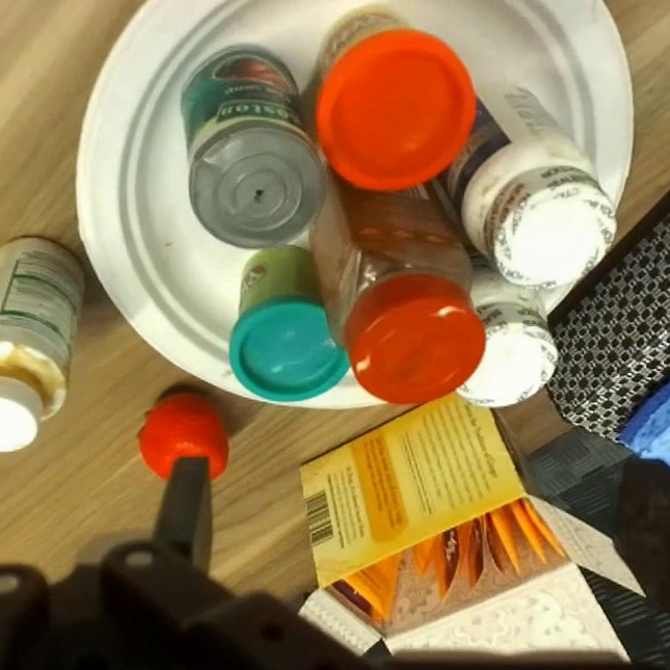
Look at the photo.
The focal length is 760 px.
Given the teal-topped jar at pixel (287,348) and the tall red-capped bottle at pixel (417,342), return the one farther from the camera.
The teal-topped jar
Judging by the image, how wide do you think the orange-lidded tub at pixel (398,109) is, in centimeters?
5.0 centimeters
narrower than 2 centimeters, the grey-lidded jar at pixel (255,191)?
No
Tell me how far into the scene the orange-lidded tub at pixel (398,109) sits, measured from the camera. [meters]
0.244 meters
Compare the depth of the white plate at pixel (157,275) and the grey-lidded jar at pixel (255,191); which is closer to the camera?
The grey-lidded jar
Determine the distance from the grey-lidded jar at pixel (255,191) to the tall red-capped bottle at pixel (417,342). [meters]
0.071 meters
